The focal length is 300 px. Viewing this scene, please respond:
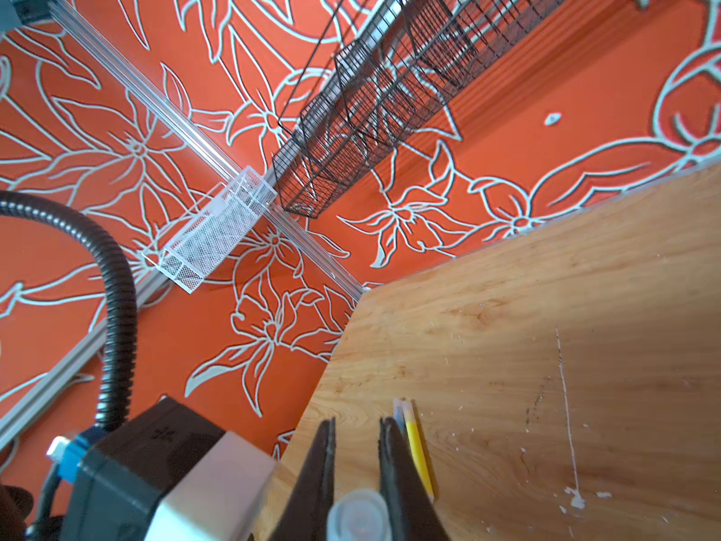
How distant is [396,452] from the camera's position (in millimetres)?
76

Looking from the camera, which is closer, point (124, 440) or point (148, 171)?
point (124, 440)

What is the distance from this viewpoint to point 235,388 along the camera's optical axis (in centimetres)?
68.3

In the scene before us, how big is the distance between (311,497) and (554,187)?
1.826 feet

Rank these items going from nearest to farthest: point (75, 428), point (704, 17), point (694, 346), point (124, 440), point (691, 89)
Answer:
1. point (124, 440)
2. point (694, 346)
3. point (704, 17)
4. point (691, 89)
5. point (75, 428)

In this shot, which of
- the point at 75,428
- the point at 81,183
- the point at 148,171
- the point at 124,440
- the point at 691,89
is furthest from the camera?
the point at 148,171

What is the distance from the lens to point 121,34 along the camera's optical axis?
0.640 meters

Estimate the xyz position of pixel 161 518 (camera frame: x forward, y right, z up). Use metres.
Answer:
(0.075, -0.049, -0.057)

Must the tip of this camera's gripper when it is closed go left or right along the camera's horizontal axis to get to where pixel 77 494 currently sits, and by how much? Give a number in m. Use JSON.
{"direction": "left", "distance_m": 0.071}

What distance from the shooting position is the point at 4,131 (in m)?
0.555

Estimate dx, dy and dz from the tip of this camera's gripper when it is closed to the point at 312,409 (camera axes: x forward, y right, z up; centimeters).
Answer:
(58.8, -10.5, -24.2)

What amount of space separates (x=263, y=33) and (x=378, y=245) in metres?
0.465

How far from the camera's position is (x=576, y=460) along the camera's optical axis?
0.912ft

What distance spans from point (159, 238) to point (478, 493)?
72.3 cm

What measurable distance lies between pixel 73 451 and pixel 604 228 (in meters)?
0.535

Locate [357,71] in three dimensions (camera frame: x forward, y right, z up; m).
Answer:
(0.462, -0.005, 0.290)

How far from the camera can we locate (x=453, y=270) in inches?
24.44

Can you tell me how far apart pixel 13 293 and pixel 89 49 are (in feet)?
1.751

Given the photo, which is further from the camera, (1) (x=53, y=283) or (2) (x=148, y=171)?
(2) (x=148, y=171)

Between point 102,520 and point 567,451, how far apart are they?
34.6 cm

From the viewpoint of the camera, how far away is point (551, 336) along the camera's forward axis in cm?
37.0

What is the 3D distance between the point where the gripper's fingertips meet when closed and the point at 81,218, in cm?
12.5

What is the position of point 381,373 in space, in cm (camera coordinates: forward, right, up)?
(57.7, 3.9, -18.2)

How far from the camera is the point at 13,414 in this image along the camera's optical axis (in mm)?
471

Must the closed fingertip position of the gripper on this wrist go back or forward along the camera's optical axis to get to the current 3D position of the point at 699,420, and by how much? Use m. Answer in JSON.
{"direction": "forward", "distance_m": 0.141}

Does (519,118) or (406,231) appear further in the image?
(406,231)

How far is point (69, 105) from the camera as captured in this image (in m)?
0.626
